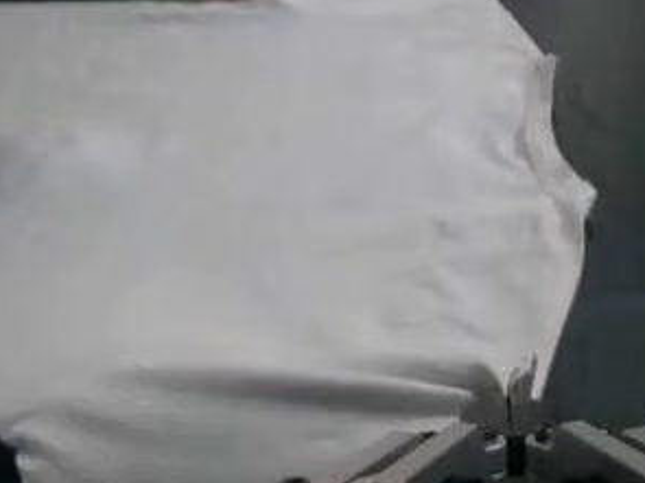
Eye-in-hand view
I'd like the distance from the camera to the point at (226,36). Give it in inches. 24.8 in.
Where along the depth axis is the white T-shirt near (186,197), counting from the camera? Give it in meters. 0.443 m.
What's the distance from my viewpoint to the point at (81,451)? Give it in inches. 11.7 in.
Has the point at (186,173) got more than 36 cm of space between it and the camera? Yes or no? Yes.
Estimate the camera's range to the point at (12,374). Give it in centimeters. 34.4 cm.
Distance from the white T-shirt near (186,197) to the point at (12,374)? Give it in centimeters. 14.0 cm.
